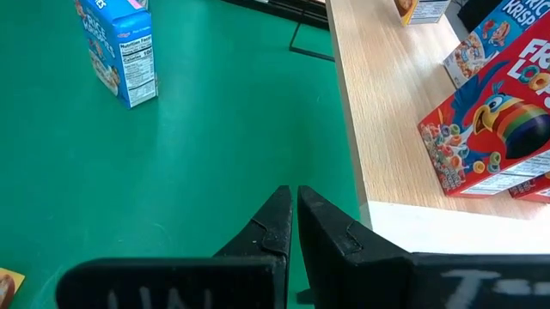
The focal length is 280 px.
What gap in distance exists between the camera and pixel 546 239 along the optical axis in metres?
0.226

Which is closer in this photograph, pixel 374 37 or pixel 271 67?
pixel 374 37

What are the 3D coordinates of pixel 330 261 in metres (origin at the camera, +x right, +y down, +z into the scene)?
(0.014, 0.026, 0.067)

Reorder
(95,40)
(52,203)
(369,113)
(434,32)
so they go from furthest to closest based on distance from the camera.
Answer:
1. (434,32)
2. (95,40)
3. (52,203)
4. (369,113)

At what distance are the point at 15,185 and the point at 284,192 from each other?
0.306m

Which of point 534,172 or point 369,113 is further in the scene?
point 369,113

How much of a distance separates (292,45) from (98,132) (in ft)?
1.137

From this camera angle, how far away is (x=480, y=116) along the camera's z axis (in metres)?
0.198

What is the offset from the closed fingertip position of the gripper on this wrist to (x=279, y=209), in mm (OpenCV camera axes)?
(-9, -2, -27)

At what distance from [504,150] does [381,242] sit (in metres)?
0.174

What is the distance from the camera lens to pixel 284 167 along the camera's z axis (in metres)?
0.367

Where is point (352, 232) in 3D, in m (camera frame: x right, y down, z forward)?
(0.020, 0.019, 0.068)

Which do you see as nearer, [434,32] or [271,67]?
[434,32]

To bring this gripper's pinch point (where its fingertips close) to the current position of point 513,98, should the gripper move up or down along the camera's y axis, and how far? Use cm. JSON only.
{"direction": "up", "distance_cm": 5.4}

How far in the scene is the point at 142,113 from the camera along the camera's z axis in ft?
1.143

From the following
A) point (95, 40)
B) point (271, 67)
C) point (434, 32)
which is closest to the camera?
point (95, 40)

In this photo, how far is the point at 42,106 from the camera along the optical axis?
317 millimetres

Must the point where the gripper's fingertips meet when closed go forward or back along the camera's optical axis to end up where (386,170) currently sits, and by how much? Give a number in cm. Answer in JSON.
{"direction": "forward", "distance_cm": 10.8}

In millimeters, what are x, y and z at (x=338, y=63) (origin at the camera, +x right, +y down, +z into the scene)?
(66, -91, 283)

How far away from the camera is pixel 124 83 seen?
0.310 m

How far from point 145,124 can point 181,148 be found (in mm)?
55

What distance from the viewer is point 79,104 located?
0.331 metres

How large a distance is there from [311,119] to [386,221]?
0.255 m

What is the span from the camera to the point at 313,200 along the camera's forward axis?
9.0 centimetres

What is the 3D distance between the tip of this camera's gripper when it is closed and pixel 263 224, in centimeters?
3.9

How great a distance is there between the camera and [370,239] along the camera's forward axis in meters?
0.065

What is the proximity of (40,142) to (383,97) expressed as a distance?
1.172ft
